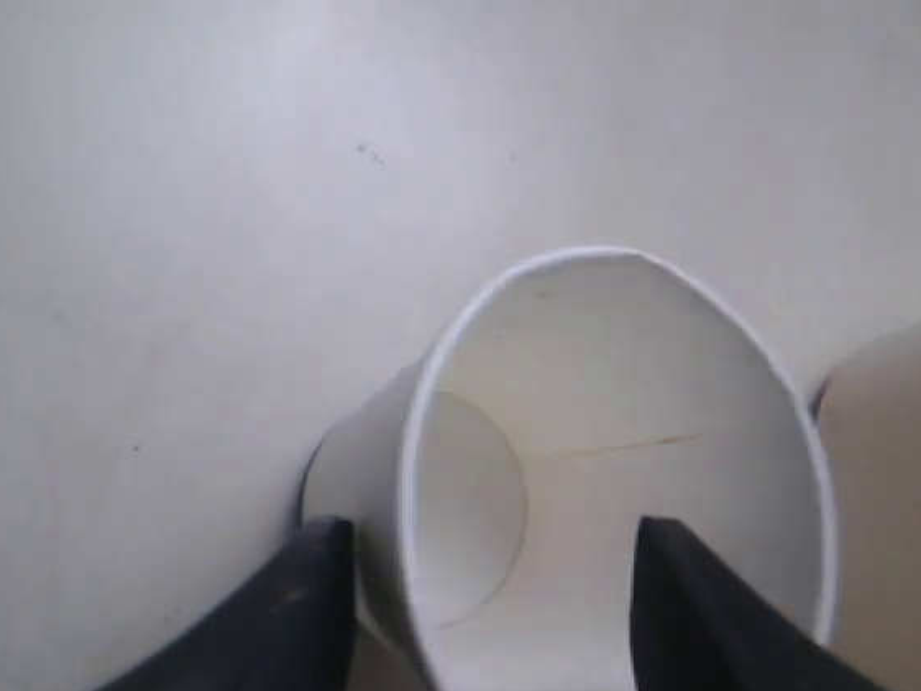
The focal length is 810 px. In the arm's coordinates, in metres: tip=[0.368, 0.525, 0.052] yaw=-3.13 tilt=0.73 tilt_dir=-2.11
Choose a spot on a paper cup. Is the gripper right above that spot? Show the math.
Paper cup: at (595, 394)
Spot straight below the gripper: (371, 572)
Offset right in the image ≈ 0.030 m
Offset up in the image ≈ 0.035 m
Image right, in the arm's axes = (cos(yaw), sin(yaw)) = (cos(-3.13), sin(-3.13)) = (-1.000, -0.012)
Image up, in the arm's axes = (-sin(yaw), cos(yaw)) = (0.012, -1.000)
Move = offset right × image right + offset up × image up = 0.030 × (-1.000, -0.012) + 0.035 × (0.012, -1.000) = (-0.030, -0.035) m
Goal = tip + move = (0.368, 0.525) + (-0.030, -0.035) = (0.338, 0.490) m
Distance to move = √((-0.030)² + (-0.035)²) = 0.046 m
Lined up (within 0.02 m)? 0.046 ≥ 0.02, so no
